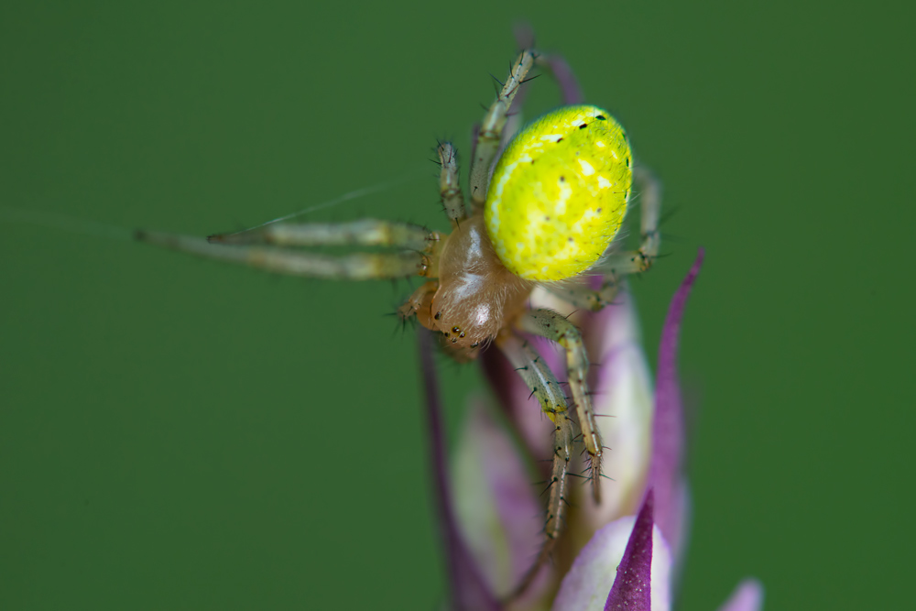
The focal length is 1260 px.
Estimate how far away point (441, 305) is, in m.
0.035
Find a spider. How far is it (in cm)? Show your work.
Position in the image: (499, 254)
Opposite edges: (136, 235), (653, 257)
Apparent size = √((653 − 136)² + (257 − 235)²) = 517 px
True size ≈ 1.4 cm
Depth = focal length × true size ÷ apparent size = 1260 × 1.4 ÷ 517 = 3.4 cm
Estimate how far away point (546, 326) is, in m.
0.034
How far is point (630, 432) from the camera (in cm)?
3.3
